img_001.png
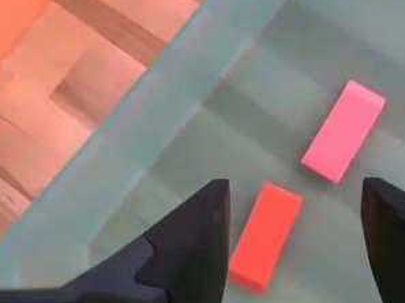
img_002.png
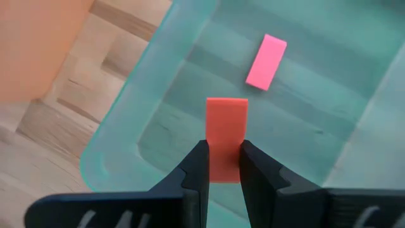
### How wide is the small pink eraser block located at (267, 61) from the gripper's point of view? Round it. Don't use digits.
two centimetres

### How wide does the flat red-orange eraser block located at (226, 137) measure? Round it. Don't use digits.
two centimetres

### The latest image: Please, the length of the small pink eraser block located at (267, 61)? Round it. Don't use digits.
five centimetres

